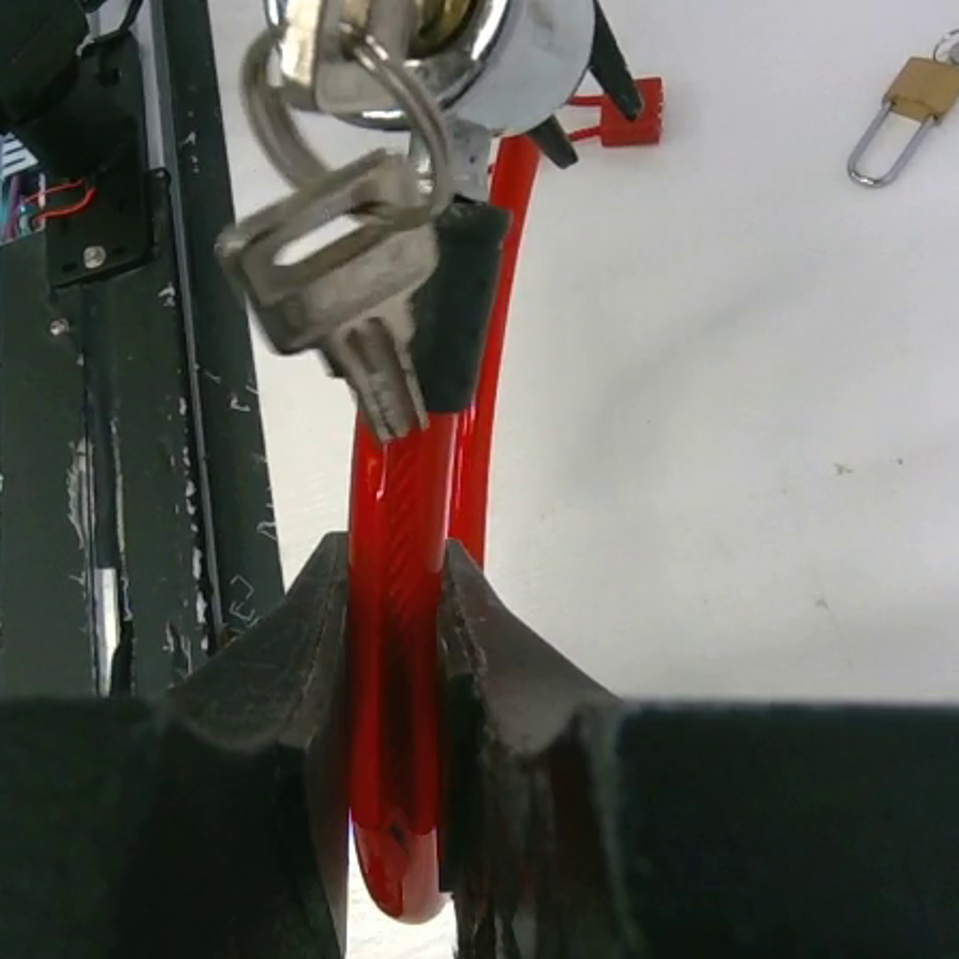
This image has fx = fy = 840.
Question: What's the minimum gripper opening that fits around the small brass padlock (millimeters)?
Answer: 26 millimeters

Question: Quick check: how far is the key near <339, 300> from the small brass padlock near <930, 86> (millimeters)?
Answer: 452 millimeters

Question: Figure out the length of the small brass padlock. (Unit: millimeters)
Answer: 73 millimeters

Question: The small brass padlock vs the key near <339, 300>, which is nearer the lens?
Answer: the key

